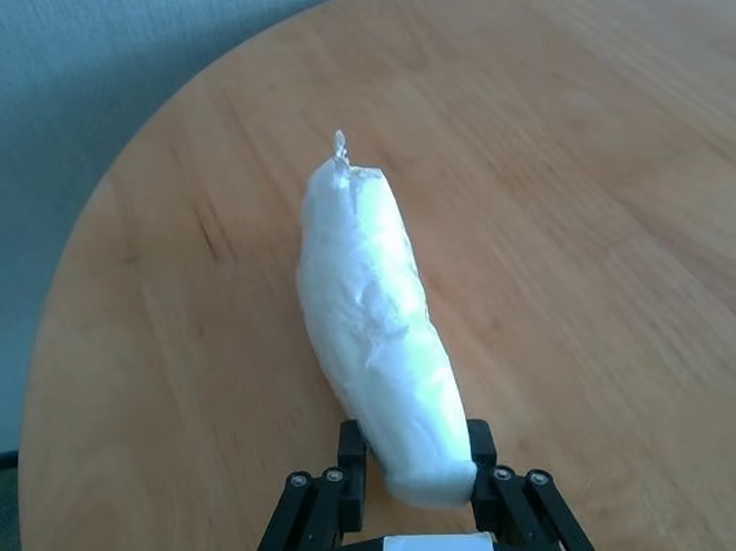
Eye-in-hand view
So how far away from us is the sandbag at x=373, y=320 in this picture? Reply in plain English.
I'd say 17.2 cm.
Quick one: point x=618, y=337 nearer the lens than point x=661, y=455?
No
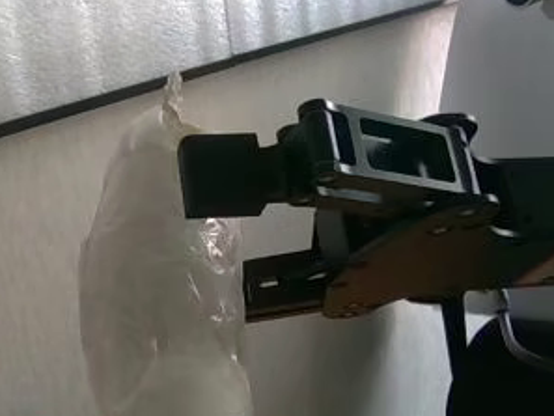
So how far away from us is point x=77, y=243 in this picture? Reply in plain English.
I'd say 71.0 cm.
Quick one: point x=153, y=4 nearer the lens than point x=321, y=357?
Yes
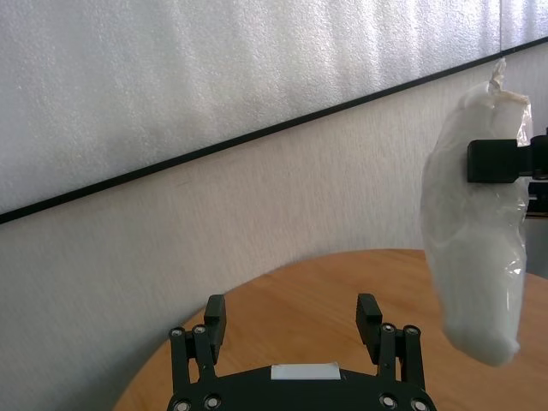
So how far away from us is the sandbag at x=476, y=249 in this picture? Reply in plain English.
I'd say 14.8 cm.
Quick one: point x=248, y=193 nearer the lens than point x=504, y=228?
No
